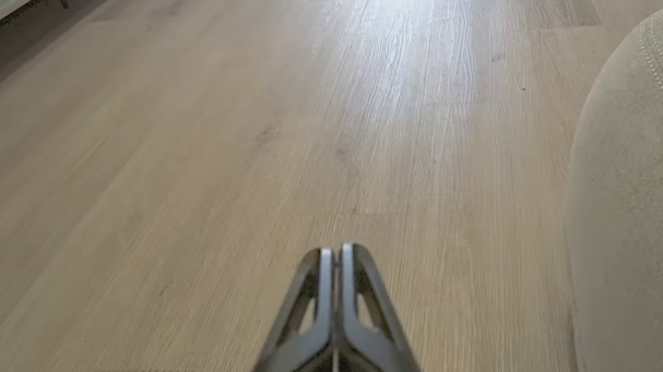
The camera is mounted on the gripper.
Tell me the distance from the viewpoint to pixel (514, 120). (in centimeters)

Around 91.9 cm.

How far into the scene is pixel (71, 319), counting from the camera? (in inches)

It's about 29.2 in away.

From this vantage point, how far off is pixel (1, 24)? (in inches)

Roughly 73.9 in.

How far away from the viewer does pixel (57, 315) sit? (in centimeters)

I'd say 75.4 cm.

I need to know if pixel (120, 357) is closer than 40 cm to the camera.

Nope

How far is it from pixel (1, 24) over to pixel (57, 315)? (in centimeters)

Close to 156.1 cm.

